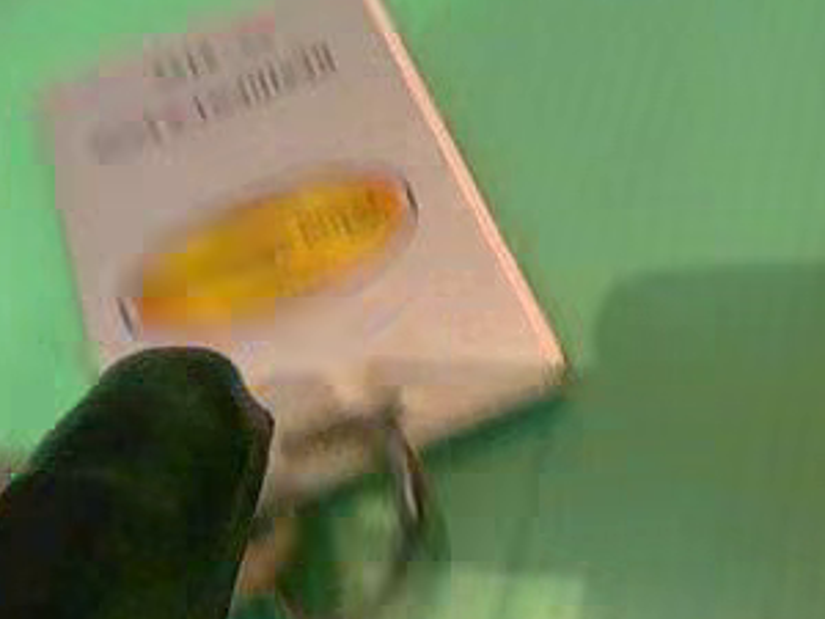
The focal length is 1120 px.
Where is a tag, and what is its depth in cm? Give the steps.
Position in the image: (268, 196)
Endpoints: (85, 330), (465, 170)
Size in the image = √((465 - 85)² + (330 - 170)²) = 412 px
True size ≈ 4.7 cm
Depth = focal length × true size / size in the image = 1120 × 4.7 / 412 = 12.8 cm
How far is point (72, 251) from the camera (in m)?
0.133
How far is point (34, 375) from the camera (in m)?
0.130
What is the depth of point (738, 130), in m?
0.135
